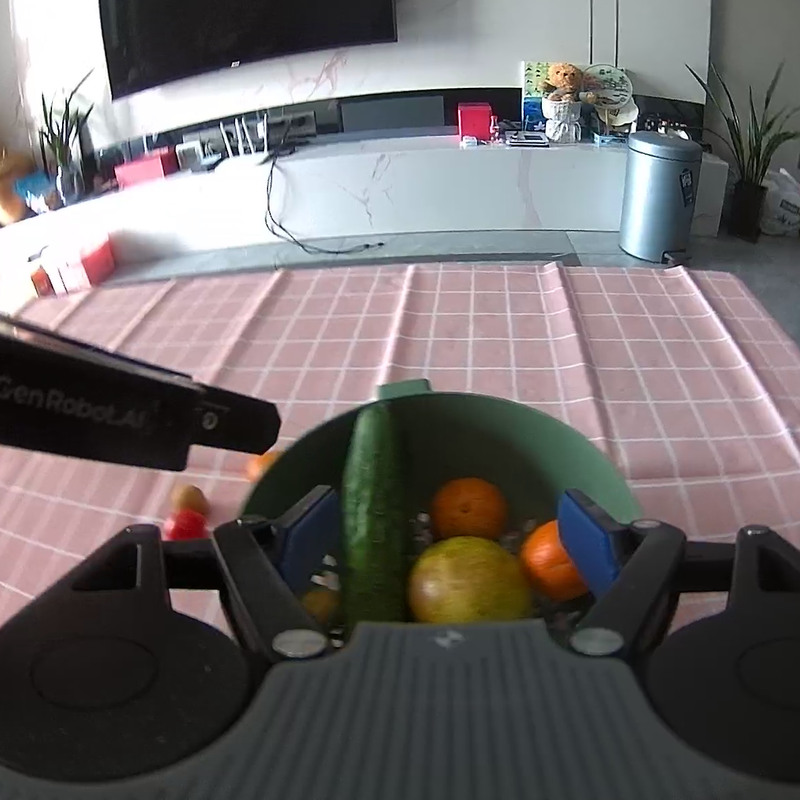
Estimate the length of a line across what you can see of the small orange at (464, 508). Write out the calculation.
Actual size: about 4.3 cm
Edges: (431, 508), (507, 508)
Size in the image = 507 - 431 = 76 px
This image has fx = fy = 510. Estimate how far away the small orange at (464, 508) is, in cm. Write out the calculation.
Distance = focal length * actual size / size in the image = 510 * 4.3 / 76 = 28.9 cm
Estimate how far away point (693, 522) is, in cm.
30.0
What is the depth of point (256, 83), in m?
1.610
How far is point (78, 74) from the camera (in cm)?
145.5
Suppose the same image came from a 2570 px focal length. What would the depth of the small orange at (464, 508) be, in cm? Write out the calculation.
Distance = focal length * actual size / size in the image = 2570 * 4.3 / 76 = 145.4 cm
